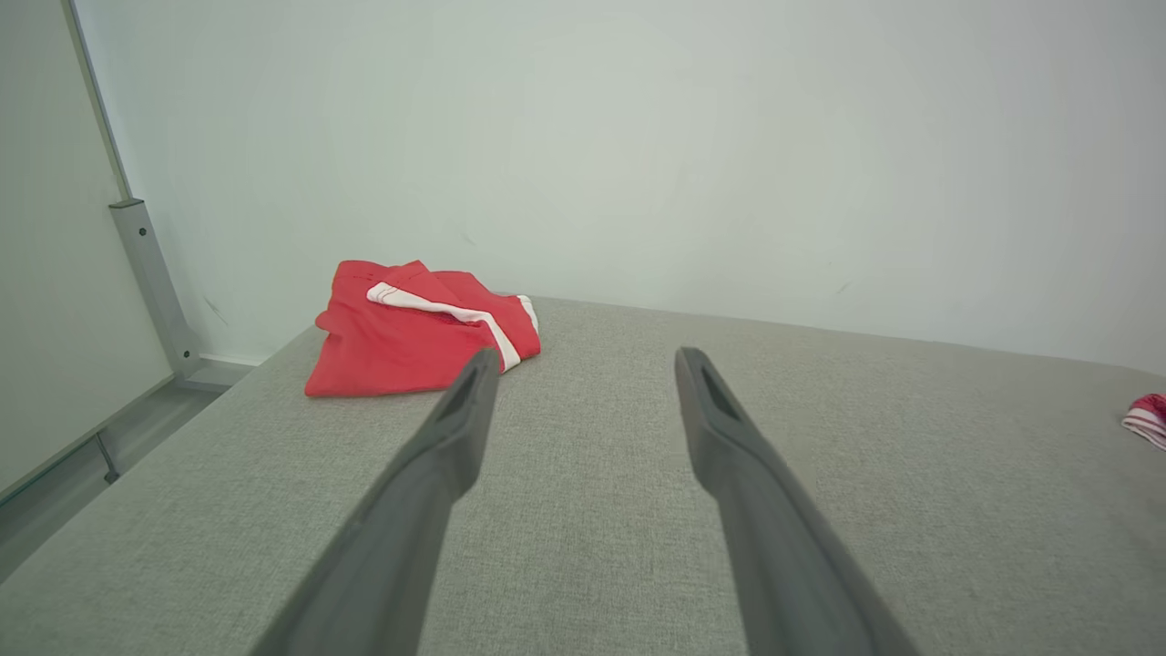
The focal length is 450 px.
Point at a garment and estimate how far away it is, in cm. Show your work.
Pixel: (411, 317)
Opposite edges: (322, 328), (536, 328)
Size in pixels = 536 - 322 = 214 px
Actual size ~ 17.1 cm
Distance from the camera = focal length * actual size / size in pixels = 450 * 17.1 / 214 = 36.0 cm
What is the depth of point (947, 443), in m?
0.313
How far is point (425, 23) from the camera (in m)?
0.552
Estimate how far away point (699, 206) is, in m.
0.620
